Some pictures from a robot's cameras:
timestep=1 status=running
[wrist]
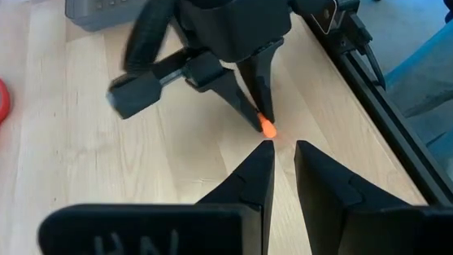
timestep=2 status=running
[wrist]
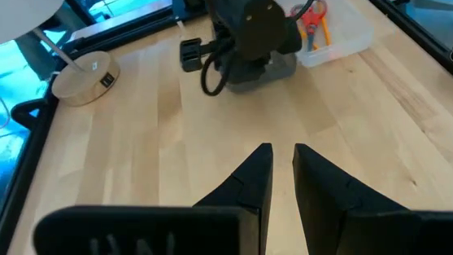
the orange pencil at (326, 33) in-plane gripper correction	Right by 118 mm / up by 22 mm
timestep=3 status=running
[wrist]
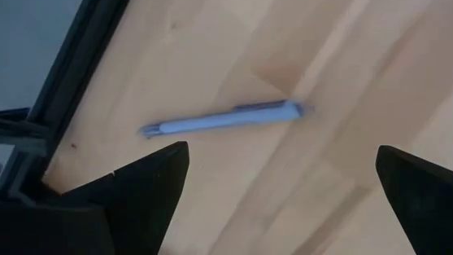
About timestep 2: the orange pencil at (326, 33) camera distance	507 mm
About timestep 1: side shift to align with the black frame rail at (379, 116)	Right by 104 mm
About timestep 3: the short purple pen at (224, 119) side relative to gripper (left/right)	Left
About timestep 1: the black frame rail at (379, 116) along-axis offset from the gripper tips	137 mm
